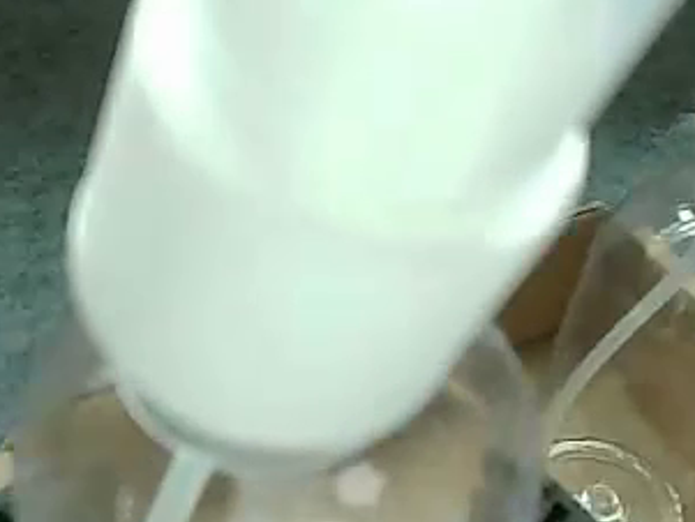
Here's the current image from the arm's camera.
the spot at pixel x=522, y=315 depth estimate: 25.4 centimeters
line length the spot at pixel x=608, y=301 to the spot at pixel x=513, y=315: 6.8 centimeters
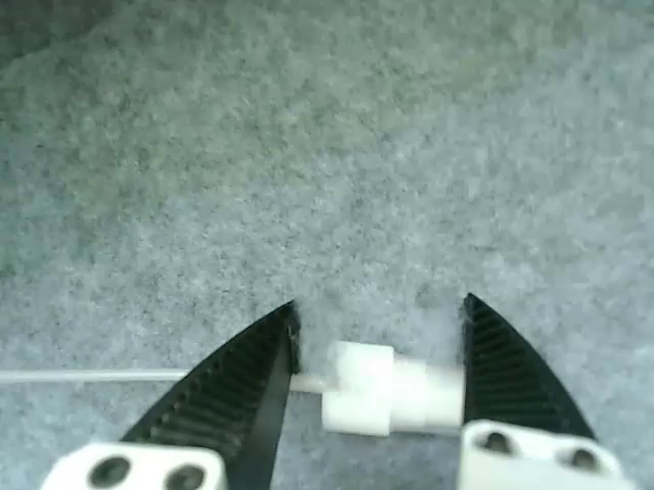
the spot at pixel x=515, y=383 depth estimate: 9.4 centimeters
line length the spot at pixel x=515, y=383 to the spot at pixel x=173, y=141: 11.8 centimeters
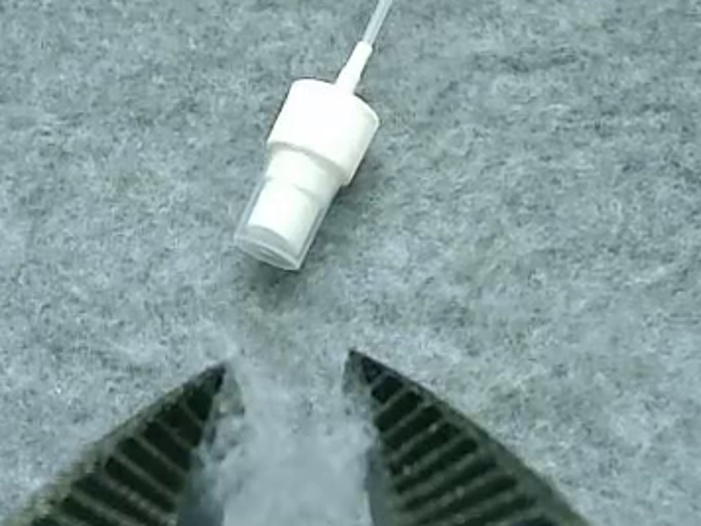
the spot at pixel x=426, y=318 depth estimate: 20.9 centimeters
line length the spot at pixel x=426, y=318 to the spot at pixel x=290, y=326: 3.2 centimeters
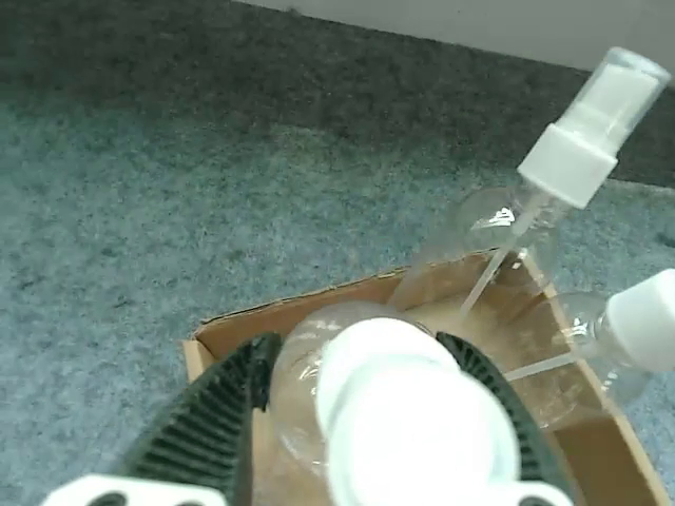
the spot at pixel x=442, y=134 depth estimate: 29.0 centimeters
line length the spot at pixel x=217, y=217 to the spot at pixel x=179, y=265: 3.1 centimeters
